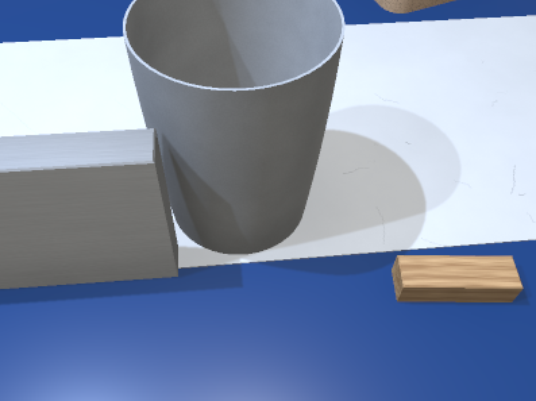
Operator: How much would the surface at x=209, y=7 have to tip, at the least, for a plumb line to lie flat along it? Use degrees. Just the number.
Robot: 2
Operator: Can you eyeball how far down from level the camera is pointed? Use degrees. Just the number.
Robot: 51
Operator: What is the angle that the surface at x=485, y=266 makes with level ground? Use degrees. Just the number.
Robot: 0
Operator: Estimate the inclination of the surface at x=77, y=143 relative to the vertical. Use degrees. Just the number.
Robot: 90
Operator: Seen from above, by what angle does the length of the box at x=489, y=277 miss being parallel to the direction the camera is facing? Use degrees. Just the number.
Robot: 87
